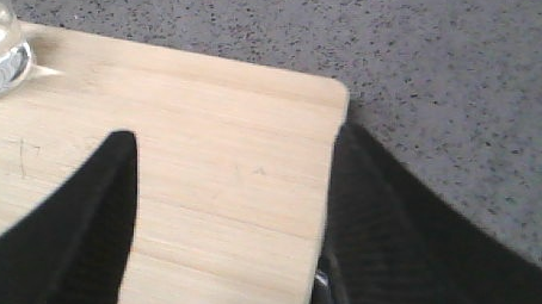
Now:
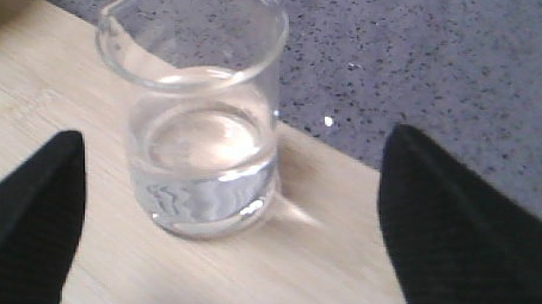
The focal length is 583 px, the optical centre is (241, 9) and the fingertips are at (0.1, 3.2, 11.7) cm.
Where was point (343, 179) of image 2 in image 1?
[76, 45]
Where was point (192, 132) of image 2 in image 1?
out of view
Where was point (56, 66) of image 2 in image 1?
out of view
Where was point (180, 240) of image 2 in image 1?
out of view
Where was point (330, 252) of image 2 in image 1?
[68, 84]
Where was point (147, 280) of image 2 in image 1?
out of view
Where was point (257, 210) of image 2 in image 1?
[21, 77]
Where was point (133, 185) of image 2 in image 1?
out of view
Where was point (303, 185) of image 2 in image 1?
[51, 55]
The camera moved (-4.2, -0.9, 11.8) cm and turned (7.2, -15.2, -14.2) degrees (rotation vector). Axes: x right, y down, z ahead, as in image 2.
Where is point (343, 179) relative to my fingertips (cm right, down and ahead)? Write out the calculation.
Match in image 1: (76, 45)
Lens distortion: small
With the camera's turn undone = (76, 45) rotated by (-7.2, 15.2, 14.2) degrees = (220, 94)
Shift in x = 220 - 343 = -123 px
Pixels from centre = 220 - 241 = -21 px
Depth = (focal length * move right - pixels from centre * move ahead) / shift = (583 * (-4.2) - (-21) * 11.8) / (-123) = (-2448.6 - (-247.8)) / (-123) = -2200.8 / (-123) = 17.9 cm
Right of the camera = (x - centre x) * depth / focal length = (343 - 241) * 17.9 / 583 = 3.1 cm
Down from the camera = (y - centre y) * depth / focal length = (179 - 9) * 17.9 / 583 = 5.2 cm
From the fingertips = (right, down, depth) - fingertips = (3.1, 5.2, 17.9) - (0.1, 3.2, 11.7) = (3.0, 2.0, 6.2) cm
Would the fingertips close on that exact spot? no
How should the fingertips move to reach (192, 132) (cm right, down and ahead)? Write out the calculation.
Match in image 1: out of view, so can't triangulate
Depth ≈ 15.4 cm
Right of the camera = (x - centre x) * depth / focal length = (192 - 241) * 15.4 / 583 = -1.3 cm
Down from the camera = (y - centre y) * depth / focal length = (132 - 9) * 15.4 / 583 = 3.2 cm
From the fingertips = (right, down, depth) - fingertips = (-1.3, 3.2, 15.4) - (0.1, 3.2, 11.7) = (-1.4, 0.0, 3.7) cm
Would the fingertips close on that exact spot? no
